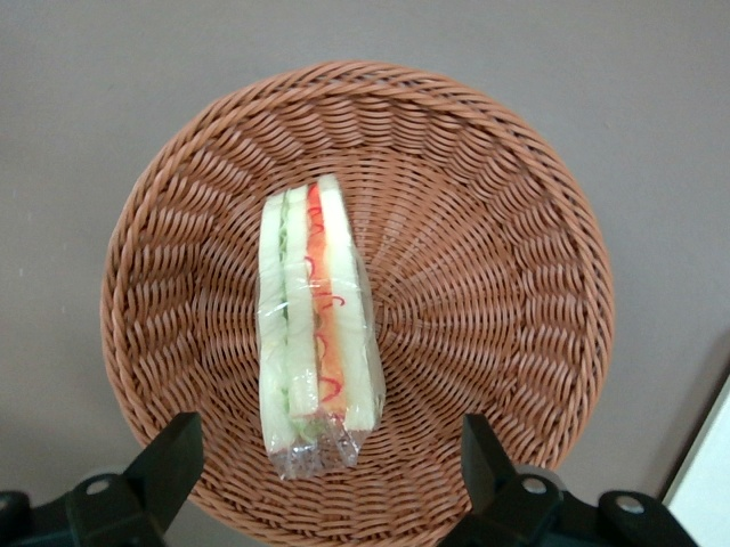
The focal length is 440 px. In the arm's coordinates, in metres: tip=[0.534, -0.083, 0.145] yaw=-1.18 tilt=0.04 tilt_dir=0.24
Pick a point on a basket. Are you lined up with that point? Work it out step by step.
Basket: pixel (475, 228)
Where the gripper would land: (338, 400)
Offset right in the image ≈ 0.084 m
Offset up in the image ≈ 0.068 m
Image right, in the arm's axes = (cos(yaw), sin(yaw)) = (cos(-1.18), sin(-1.18)) = (0.381, -0.925)
Image up, in the arm's axes = (-sin(yaw), cos(yaw)) = (0.925, 0.381)
Move = offset right × image right + offset up × image up = 0.084 × (0.381, -0.925) + 0.068 × (0.925, 0.381) = (0.095, -0.052) m
New position = tip + move = (0.534, -0.083) + (0.095, -0.052) = (0.629, -0.135) m
Length of the move = √(0.095² + (-0.052)²) = 0.108 m
Lined up (within 0.02 m)? 0.108 ≥ 0.02, so no
